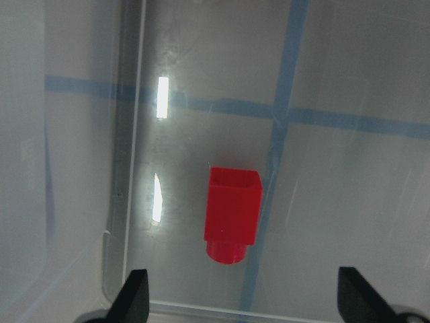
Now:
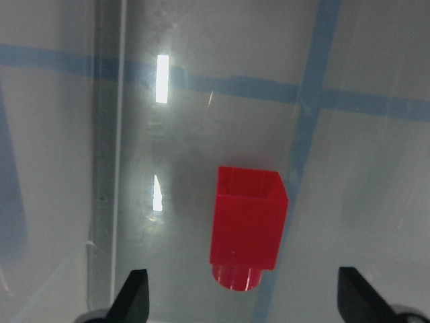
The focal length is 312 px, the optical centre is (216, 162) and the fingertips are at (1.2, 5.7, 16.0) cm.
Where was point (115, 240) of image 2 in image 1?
[128, 229]
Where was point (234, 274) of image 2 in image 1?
[223, 249]
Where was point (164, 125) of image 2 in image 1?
[169, 136]
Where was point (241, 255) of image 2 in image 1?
[228, 232]
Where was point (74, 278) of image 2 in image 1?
[93, 262]
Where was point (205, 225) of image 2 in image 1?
[201, 215]
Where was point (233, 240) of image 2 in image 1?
[222, 220]
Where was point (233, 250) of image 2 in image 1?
[222, 229]
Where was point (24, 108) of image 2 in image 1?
[61, 123]
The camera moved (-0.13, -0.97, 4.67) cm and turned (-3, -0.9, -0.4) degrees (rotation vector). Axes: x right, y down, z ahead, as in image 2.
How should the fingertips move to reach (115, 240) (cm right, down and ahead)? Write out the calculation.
Match in image 1: (128, 229)
Lens distortion: small
Without the rotation = (128, 229) rotated by (3, 0.9, 0.4) degrees = (134, 211)
Parallax in y = 211 - 240 = -29 px
Pixels from centre = 211 - 162 = 49 px
Depth = (focal length * move down - pixels from centre * move ahead) / parallax = (312 * (-0.97) - 49 * 4.67) / (-29) = (-302.64 - 228.83) / (-29) = -531.47 / (-29) = 18.3 cm
Right of the camera = (x - centre x) * depth / focal length = (115 - 216) * 18.3 / 312 = -5.9 cm
Down from the camera = (y - centre y) * depth / focal length = (240 - 162) * 18.3 / 312 = 4.6 cm
From the fingertips = (right, down, depth) - fingertips = (-5.9, 4.6, 18.3) - (1.2, 5.7, 16.0) = (-7.1, -1.1, 2.3) cm
Would the fingertips close on that exact spot? no
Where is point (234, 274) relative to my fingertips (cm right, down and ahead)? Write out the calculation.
Match in image 1: (223, 249)
Lens distortion: small
Without the rotation = (223, 249) rotated by (3, 0.9, 0.4) degrees = (227, 232)
Parallax in y = 232 - 274 = -42 px
Pixels from centre = 232 - 162 = 70 px
Depth = (focal length * move down - pixels from centre * move ahead) / parallax = (312 * (-0.97) - 70 * 4.67) / (-42) = (-302.64 - 326.9) / (-42) = -629.54 / (-42) = 15.0 cm
Right of the camera = (x - centre x) * depth / focal length = (234 - 216) * 15.0 / 312 = 0.9 cm
Down from the camera = (y - centre y) * depth / focal length = (274 - 162) * 15.0 / 312 = 5.4 cm
From the fingertips = (right, down, depth) - fingertips = (0.9, 5.4, 15.0) - (1.2, 5.7, 16.0) = (-0.3, -0.3, -1.0) cm
Would the fingertips close on that exact spot? yes
